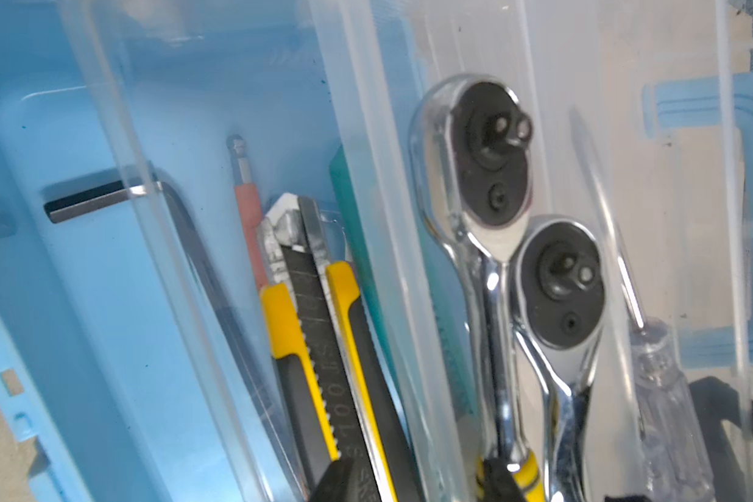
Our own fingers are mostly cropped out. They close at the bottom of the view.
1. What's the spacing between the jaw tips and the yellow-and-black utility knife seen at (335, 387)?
4.3 cm
